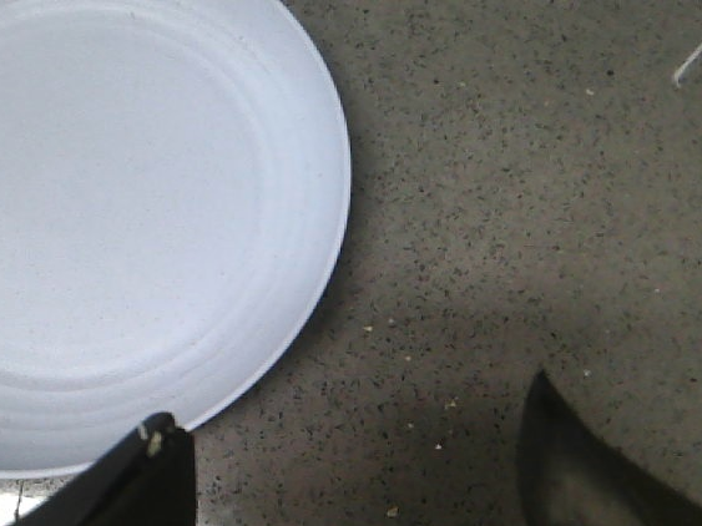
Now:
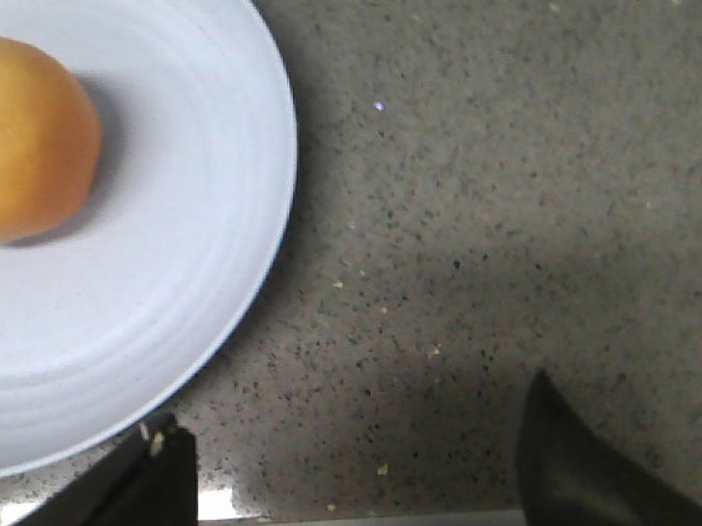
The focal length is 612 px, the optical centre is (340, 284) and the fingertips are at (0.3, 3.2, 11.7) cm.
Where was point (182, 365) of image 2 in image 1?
[221, 391]
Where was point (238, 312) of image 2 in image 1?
[283, 345]
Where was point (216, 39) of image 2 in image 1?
[278, 81]
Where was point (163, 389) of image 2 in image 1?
[203, 411]
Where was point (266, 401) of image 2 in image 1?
[288, 432]
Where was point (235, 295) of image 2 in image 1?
[276, 328]
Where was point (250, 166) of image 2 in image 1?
[298, 205]
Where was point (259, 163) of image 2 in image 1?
[309, 204]
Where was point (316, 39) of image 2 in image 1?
[368, 92]
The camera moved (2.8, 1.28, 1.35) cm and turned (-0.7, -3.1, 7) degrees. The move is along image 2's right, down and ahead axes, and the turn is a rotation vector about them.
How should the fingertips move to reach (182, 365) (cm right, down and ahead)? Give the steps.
Same point in image 1: (221, 391)
Lens distortion: small
Corrected for the turn = (221, 391) rotated by (0.7, 3.1, -7) degrees = (268, 394)
Shift in x = 268 − 182 = 86 px
Pixels from centre = 268 − 340 = -72 px
Depth = (focal length × move right − pixels from centre × move ahead) ÷ shift = (612 × 2.8 − (-72) × 1.35) ÷ 86 = (1713.6 − (-97.2)) ÷ 86 = 1810.8 ÷ 86 = 21.1 cm
Right of the camera = (x − centre x) × depth ÷ focal length = (182 − 340) × 21.1 ÷ 612 = -5.4 cm
Down from the camera = (y − centre y) × depth ÷ focal length = (365 − 284) × 21.1 ÷ 612 = 2.8 cm
Offset = (right, down, depth) − fingertips = (-5.4, 2.8, 21.1) − (0.3, 3.2, 11.7) = (-5.7, -0.4, 9.4) cm
Between the fingers? no
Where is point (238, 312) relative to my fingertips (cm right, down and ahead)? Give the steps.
Same point in image 1: (283, 345)
Lens distortion: small
Corrected for the turn = (283, 345) rotated by (0.7, 3.1, -7) degrees = (324, 342)
Shift in x = 324 − 238 = 86 px
Pixels from centre = 324 − 340 = -16 px
Depth = (focal length × move right − pixels from centre × move ahead) ÷ shift = (612 × 2.8 − (-16) × 1.35) ÷ 86 = (1713.6 − (-21.6)) ÷ 86 = 1735.2 ÷ 86 = 20.2 cm
Right of the camera = (x − centre x) × depth ÷ focal length = (238 − 340) × 20.2 ÷ 612 = -3.4 cm
Down from the camera = (y − centre y) × depth ÷ focal length = (312 − 284) × 20.2 ÷ 612 = 0.9 cm
Offset = (right, down, depth) − fingertips = (-3.4, 0.9, 20.2) − (0.3, 3.2, 11.7) = (-3.7, -2.3, 8.5) cm
Between the fingers? no
